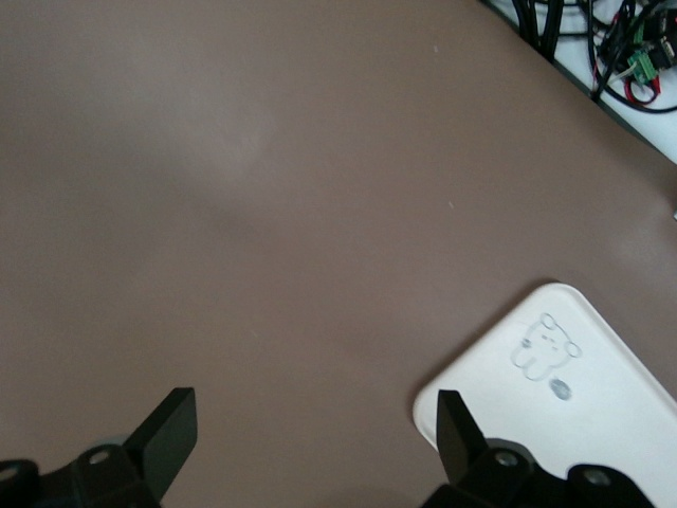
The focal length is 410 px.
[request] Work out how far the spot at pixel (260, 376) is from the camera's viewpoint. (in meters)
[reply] 0.43 m
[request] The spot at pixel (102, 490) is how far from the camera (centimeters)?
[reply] 9 cm
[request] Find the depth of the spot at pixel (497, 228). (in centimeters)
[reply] 43 cm
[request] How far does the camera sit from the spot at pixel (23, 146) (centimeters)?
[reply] 41 cm
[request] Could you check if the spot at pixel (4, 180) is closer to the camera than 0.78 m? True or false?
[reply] true
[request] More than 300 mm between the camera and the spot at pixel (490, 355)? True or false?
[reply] true
